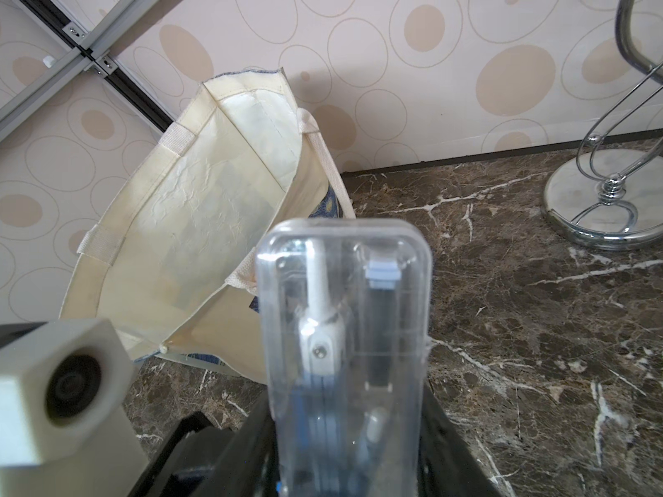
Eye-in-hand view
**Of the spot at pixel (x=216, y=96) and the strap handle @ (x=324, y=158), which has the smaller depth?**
The strap handle @ (x=324, y=158)

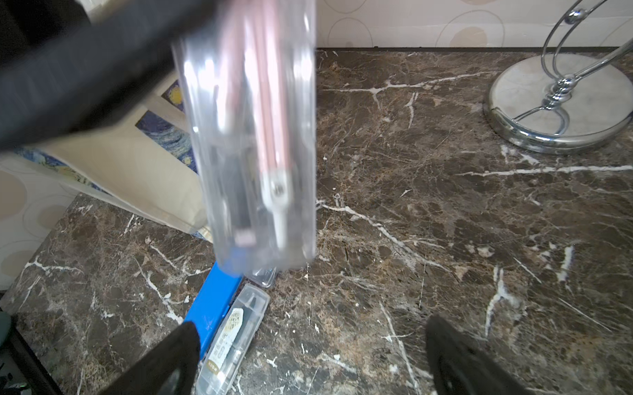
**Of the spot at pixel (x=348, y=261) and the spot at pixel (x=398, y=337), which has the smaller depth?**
The spot at pixel (x=398, y=337)

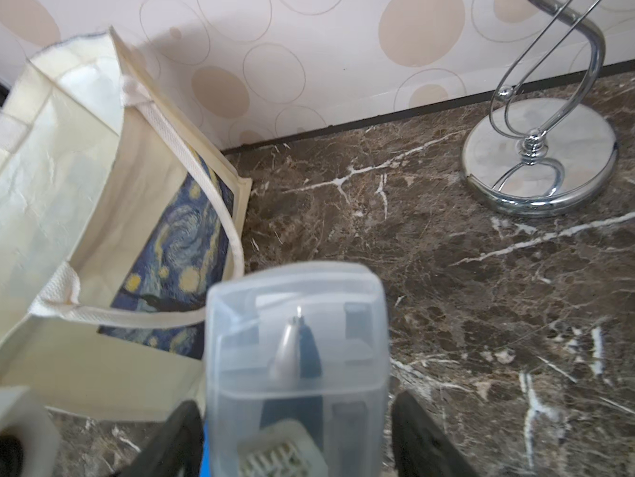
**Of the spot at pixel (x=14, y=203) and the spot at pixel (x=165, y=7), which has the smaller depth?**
The spot at pixel (x=14, y=203)

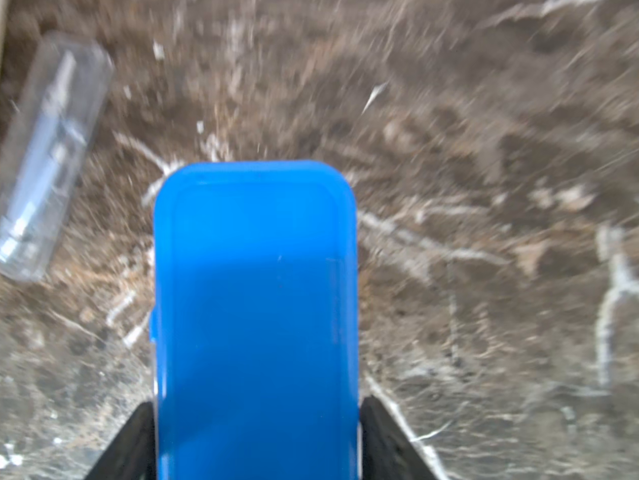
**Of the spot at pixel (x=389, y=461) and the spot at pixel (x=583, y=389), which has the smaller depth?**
The spot at pixel (x=389, y=461)

